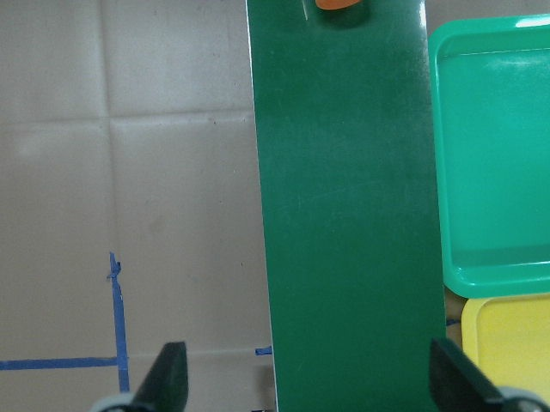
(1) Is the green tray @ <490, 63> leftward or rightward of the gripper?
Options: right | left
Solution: right
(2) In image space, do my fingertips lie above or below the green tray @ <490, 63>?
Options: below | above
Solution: below
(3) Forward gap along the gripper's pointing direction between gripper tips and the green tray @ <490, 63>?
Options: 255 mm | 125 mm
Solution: 255 mm
